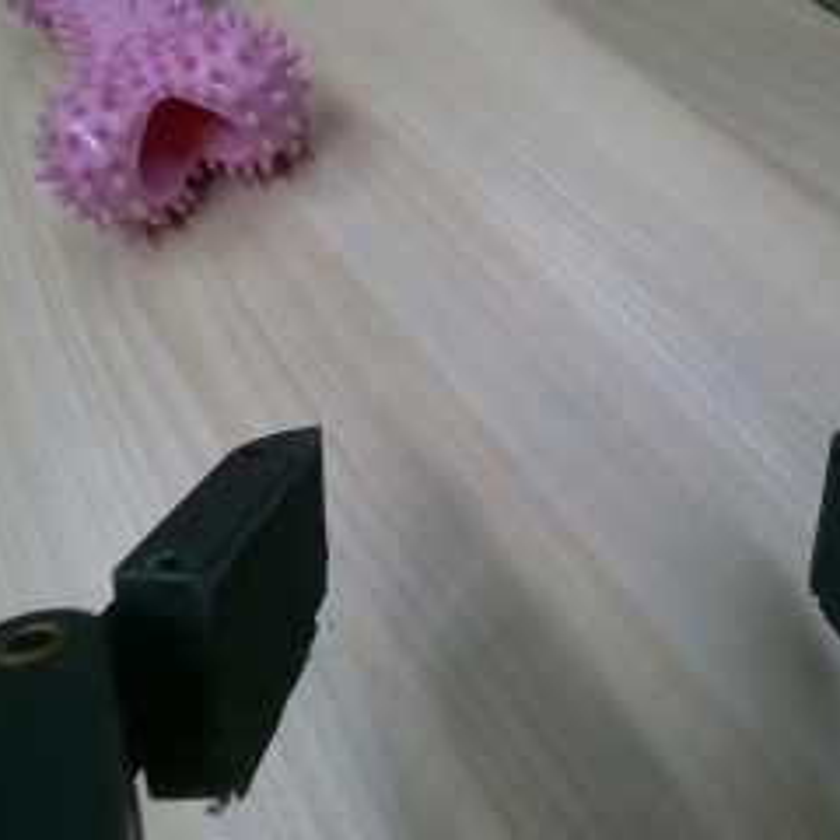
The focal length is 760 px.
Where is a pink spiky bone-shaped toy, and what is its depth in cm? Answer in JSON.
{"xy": [180, 103], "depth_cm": 16.1}
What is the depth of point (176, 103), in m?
0.161
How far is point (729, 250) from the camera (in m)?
0.144
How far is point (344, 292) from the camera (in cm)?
15.5
